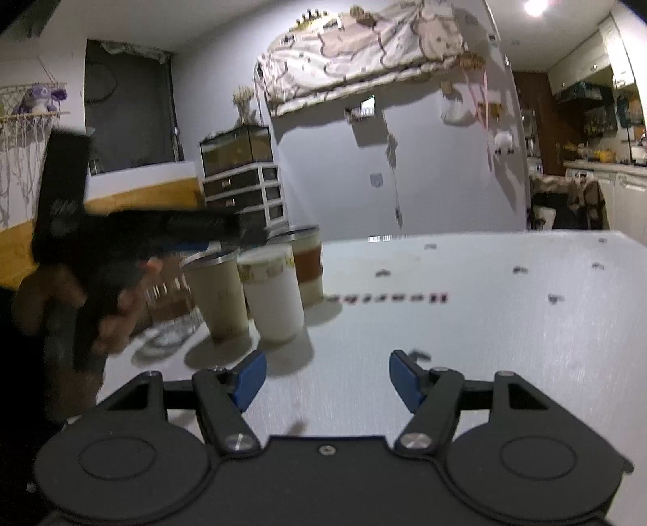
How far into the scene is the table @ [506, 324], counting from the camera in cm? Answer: 28.1 cm
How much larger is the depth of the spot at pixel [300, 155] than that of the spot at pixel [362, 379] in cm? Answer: 106.6 cm
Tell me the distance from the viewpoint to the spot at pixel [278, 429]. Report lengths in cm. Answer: 20.9 cm
